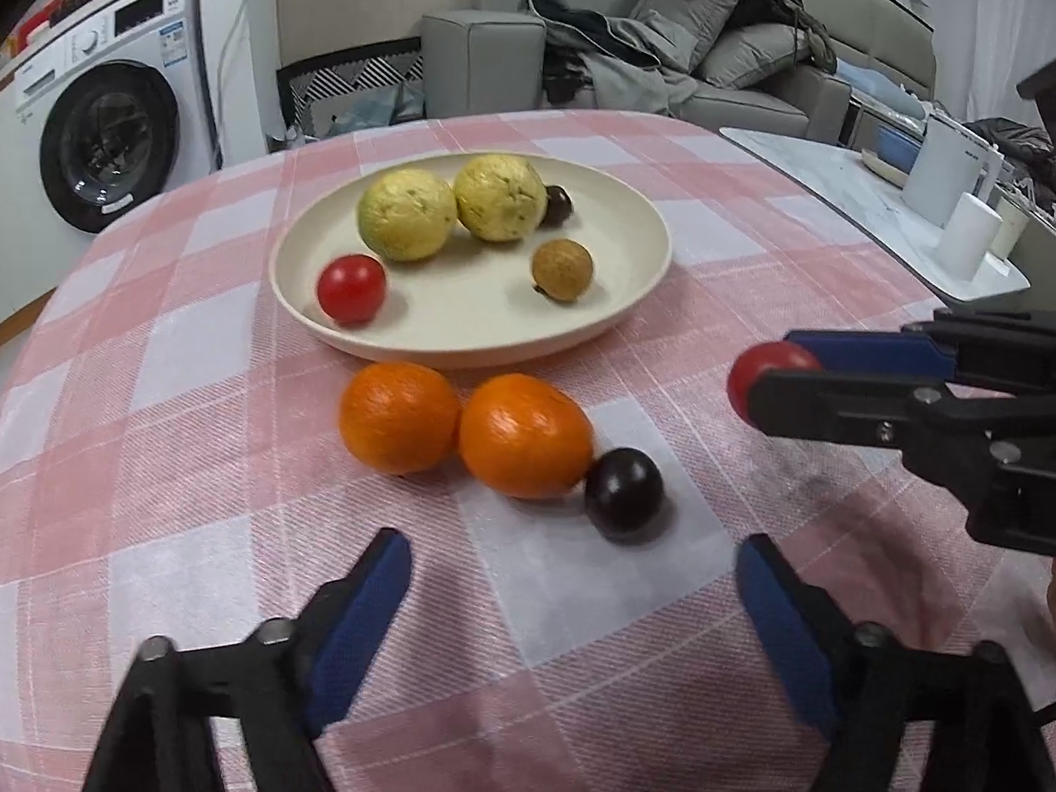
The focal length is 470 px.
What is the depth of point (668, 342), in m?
0.203
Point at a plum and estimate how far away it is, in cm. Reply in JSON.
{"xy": [625, 492], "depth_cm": 12.9}
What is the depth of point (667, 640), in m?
0.121
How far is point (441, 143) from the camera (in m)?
0.356
